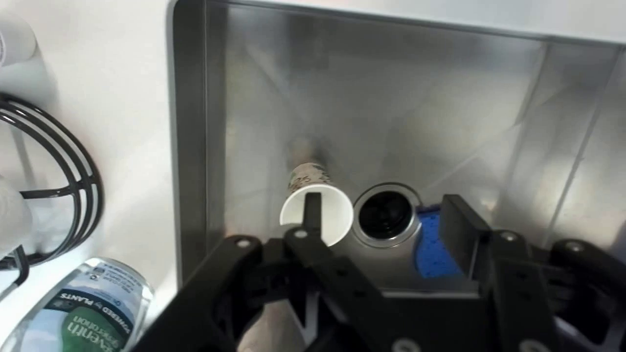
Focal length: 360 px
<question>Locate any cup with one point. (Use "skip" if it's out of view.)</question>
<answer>(338, 215)</answer>
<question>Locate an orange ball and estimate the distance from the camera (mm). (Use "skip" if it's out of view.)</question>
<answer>skip</answer>
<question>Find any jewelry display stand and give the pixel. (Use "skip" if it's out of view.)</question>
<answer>skip</answer>
